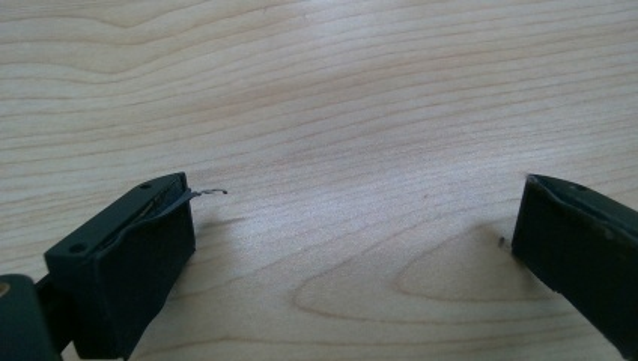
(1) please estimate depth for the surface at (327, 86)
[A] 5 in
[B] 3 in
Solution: A
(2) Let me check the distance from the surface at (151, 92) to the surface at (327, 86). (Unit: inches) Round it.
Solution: 3 in
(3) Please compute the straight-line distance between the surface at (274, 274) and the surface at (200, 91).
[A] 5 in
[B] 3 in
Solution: B
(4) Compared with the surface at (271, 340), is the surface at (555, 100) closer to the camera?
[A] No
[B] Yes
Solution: A
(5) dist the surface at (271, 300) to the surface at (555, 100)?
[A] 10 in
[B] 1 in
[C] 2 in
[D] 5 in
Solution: D
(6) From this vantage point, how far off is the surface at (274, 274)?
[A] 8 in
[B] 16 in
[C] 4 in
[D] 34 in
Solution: C
